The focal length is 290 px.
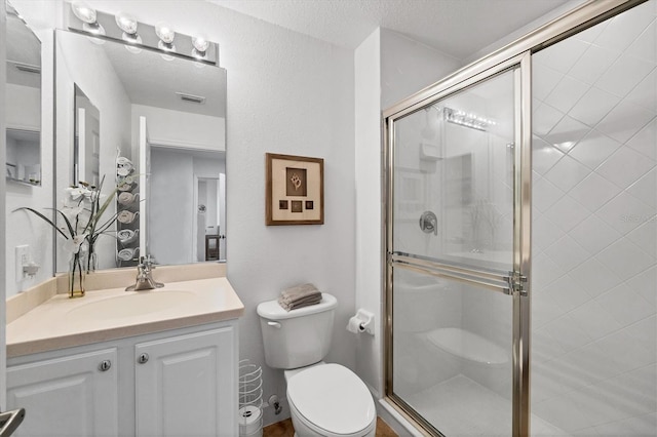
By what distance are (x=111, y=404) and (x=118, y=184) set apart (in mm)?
982

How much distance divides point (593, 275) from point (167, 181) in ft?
7.51

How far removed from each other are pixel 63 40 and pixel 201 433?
1794 mm

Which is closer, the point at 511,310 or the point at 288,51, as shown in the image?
the point at 511,310

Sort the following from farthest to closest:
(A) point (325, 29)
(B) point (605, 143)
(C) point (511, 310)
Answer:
1. (A) point (325, 29)
2. (B) point (605, 143)
3. (C) point (511, 310)

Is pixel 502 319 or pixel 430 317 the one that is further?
pixel 430 317

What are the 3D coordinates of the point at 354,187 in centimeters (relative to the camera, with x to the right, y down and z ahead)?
(18, -22, 205)

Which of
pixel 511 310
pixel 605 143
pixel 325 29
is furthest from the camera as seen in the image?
pixel 325 29

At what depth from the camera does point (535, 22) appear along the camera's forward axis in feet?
5.82

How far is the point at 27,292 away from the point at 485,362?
200 cm

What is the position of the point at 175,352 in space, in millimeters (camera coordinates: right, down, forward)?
(-557, 486, 1070)

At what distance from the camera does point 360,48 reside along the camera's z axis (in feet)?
6.52

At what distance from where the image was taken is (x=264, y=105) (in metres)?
1.75

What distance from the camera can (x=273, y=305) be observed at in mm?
1671

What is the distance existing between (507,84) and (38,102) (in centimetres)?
192

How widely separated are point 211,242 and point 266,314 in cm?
50

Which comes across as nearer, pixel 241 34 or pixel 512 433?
pixel 512 433

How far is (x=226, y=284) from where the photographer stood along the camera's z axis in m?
1.51

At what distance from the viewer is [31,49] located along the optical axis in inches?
45.7

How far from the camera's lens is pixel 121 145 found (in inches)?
57.7

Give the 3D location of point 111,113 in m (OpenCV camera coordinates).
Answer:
(-1.07, -0.52, 1.46)

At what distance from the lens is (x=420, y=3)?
1624 millimetres

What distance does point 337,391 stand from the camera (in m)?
1.36
